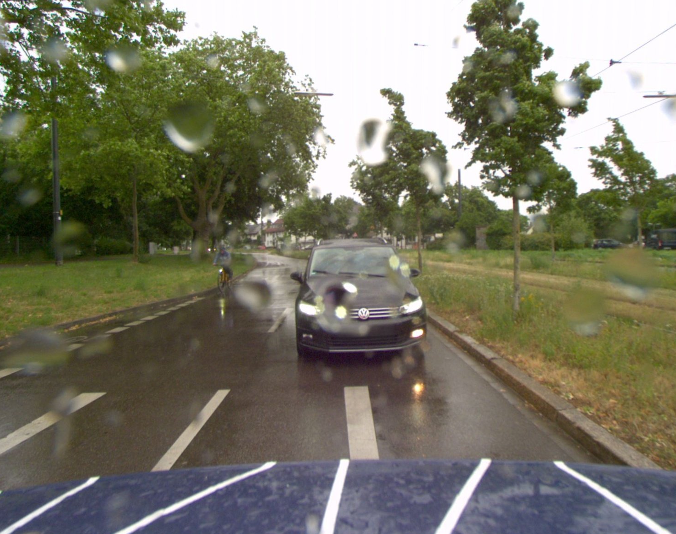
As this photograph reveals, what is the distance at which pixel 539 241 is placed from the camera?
41415 mm

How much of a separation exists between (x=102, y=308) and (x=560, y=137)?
10934mm

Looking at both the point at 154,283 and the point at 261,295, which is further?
the point at 154,283

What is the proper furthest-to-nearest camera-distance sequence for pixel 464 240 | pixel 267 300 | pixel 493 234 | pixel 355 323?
1. pixel 464 240
2. pixel 493 234
3. pixel 267 300
4. pixel 355 323

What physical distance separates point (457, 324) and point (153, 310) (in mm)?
8208

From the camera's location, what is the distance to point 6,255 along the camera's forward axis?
2336cm

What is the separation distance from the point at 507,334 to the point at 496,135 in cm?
329

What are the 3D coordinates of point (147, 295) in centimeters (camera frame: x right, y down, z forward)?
(-591, 85, 1315)

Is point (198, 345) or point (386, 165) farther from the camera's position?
point (386, 165)

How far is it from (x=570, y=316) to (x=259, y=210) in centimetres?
3417

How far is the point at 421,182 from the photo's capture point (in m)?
13.5

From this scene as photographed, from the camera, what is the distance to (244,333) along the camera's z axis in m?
8.24

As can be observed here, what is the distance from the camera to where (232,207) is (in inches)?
1532

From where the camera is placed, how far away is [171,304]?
12359 mm

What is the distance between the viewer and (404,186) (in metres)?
13.6

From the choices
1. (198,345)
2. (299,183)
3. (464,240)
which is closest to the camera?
(198,345)

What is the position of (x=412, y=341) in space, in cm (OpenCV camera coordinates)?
(93, 93, 522)

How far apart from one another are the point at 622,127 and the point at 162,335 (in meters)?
18.6

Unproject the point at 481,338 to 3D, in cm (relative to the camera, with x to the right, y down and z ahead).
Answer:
(215, 106, 623)

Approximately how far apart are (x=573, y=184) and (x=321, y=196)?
2975 cm

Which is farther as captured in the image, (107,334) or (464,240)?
(464,240)

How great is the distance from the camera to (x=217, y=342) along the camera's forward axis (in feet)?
24.6

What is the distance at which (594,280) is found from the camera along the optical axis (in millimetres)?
16018
